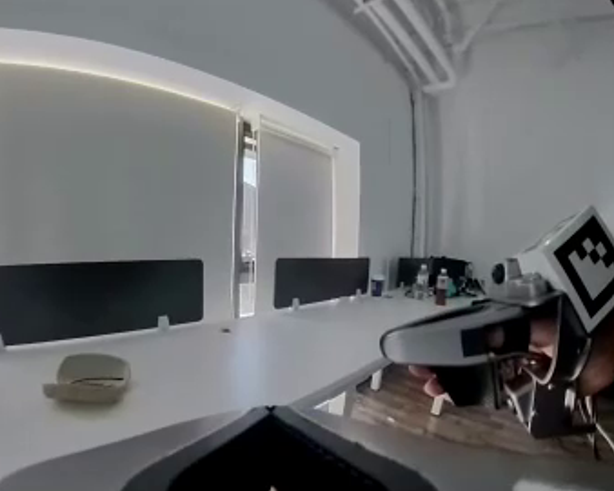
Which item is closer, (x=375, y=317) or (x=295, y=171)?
(x=375, y=317)

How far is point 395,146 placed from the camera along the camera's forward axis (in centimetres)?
243.3

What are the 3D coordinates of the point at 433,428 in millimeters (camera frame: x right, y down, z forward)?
(834, 1132, 1459)

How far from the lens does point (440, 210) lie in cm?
298.8

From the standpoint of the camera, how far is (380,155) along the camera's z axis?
7.194 ft

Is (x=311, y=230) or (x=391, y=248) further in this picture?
(x=391, y=248)

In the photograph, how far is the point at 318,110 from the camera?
5.279ft

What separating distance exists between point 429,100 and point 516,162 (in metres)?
1.218

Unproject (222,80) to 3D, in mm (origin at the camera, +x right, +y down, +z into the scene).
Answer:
(-360, -748, 1113)

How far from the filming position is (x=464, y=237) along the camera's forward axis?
2828 mm

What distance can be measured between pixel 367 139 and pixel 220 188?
1284 mm

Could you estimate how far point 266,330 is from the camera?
972 millimetres

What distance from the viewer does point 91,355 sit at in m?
0.480

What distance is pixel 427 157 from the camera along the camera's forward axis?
2.865 m

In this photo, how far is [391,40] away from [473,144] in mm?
1403

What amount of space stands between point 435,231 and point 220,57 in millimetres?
2689

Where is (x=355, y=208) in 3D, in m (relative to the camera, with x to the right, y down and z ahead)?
(0.333, -0.260, 1.902)

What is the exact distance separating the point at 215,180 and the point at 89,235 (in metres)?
0.614

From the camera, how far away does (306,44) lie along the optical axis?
1.562 meters

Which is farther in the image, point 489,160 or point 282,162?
point 489,160

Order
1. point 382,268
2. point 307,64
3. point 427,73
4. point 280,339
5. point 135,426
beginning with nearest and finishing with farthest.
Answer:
1. point 135,426
2. point 280,339
3. point 307,64
4. point 382,268
5. point 427,73

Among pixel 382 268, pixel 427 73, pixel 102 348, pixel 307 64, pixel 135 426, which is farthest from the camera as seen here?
pixel 427 73

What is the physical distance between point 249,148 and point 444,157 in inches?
97.00
